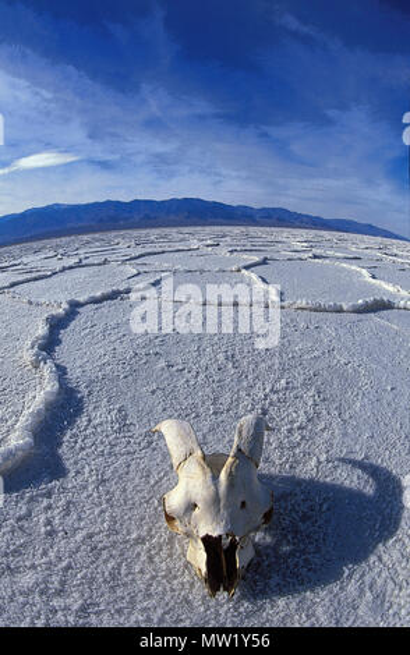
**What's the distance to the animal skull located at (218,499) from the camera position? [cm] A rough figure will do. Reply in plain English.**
I'd say 72 cm.

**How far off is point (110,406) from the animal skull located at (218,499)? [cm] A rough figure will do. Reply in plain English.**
Straight line: 40 cm.

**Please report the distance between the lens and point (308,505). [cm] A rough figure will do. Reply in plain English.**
The camera is 85 cm from point (308,505).

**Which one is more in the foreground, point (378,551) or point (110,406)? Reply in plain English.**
Closer: point (378,551)

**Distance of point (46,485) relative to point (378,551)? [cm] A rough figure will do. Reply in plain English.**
The distance is about 49 cm.

